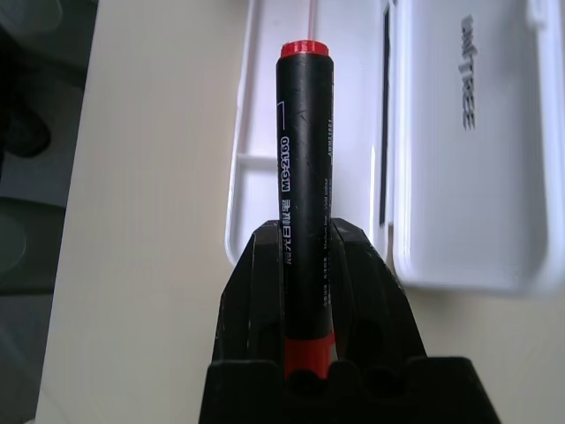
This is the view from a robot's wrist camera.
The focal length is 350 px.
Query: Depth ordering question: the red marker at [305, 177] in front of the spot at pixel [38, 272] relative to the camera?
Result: yes
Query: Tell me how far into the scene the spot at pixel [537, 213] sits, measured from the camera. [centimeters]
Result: 11.2 cm
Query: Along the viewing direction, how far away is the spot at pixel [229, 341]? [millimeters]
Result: 74 mm
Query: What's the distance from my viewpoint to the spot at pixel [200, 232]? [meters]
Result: 0.193 m
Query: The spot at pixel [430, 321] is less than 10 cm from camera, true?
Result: no
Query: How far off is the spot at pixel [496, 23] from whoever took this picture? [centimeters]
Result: 14.3 cm
